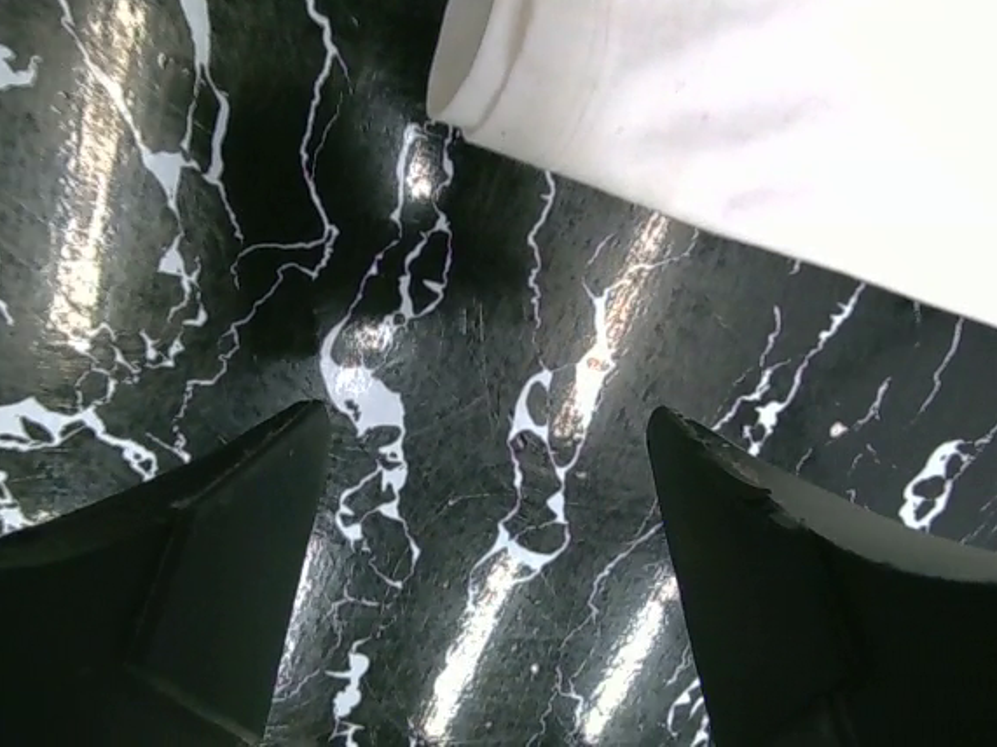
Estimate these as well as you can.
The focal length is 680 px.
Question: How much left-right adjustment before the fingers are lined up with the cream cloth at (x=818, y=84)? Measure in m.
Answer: Right: 0.080 meters

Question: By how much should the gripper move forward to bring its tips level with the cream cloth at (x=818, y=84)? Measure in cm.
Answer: 7.3 centimeters

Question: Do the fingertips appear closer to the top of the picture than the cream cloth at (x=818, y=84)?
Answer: No

